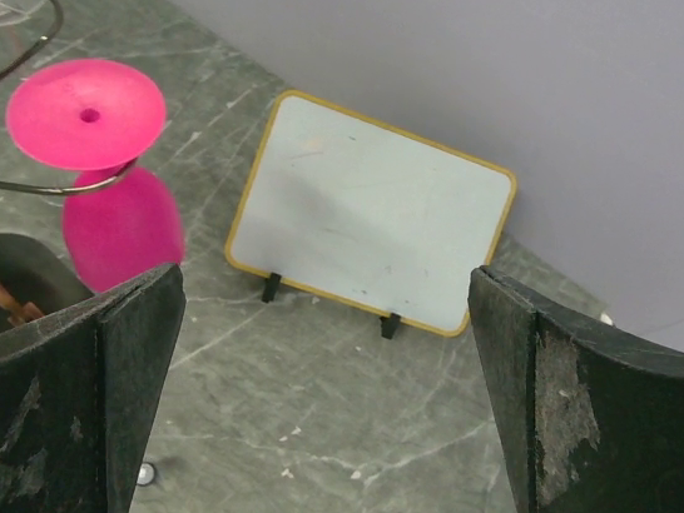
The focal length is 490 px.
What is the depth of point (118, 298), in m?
0.118
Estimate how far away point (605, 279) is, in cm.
66.2
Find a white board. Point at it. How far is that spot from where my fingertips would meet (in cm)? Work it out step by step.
Where the fingertips would meet: pixel (334, 269), depth ≈ 14.9 cm
White board: pixel (376, 218), depth ≈ 57.2 cm
Ahead = object depth - fingertip depth = 57.2 - 14.9 = 42.3 cm
Right of the fingertips ≈ 3.9 cm
Down from the fingertips ≈ -1.2 cm
Straight-line distance = √(ahead² + right² + down²) = √(42.3² + 3.9² + (-1.2)²) = 42.5 cm
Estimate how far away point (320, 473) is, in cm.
50.8
